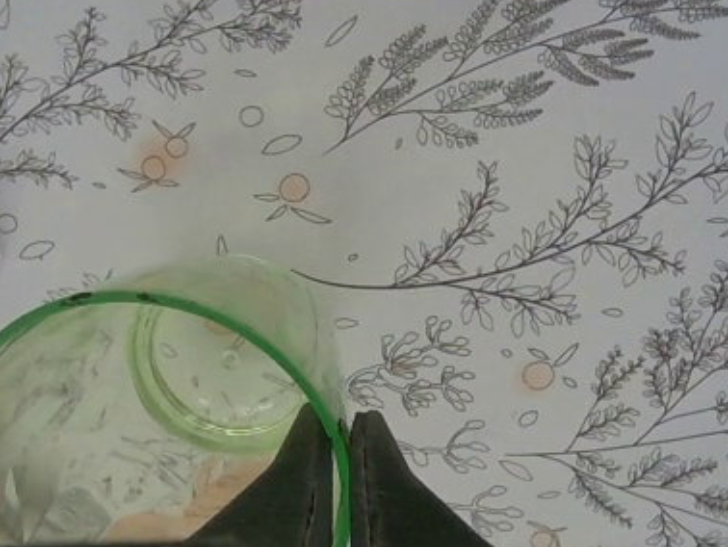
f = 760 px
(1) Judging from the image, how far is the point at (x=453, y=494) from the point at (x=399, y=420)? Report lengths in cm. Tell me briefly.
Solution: Around 3.0 centimeters.
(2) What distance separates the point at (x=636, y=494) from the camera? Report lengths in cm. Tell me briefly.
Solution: It's 22.9 centimeters away.
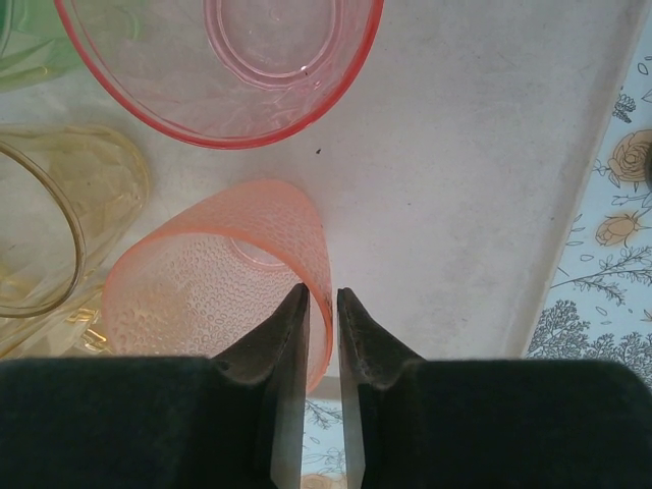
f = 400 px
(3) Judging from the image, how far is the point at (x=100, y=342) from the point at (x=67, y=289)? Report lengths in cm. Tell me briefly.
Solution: Around 12.1 centimeters.
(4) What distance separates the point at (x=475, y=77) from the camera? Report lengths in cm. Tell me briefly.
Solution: It's 18.3 centimeters away.
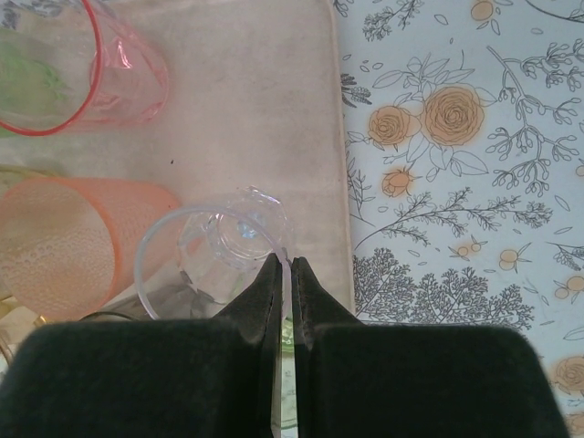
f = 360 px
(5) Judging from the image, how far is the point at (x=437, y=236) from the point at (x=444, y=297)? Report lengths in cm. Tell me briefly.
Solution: Around 4.5 centimeters.
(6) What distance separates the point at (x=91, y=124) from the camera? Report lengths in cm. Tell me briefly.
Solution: It's 19.4 centimeters away.
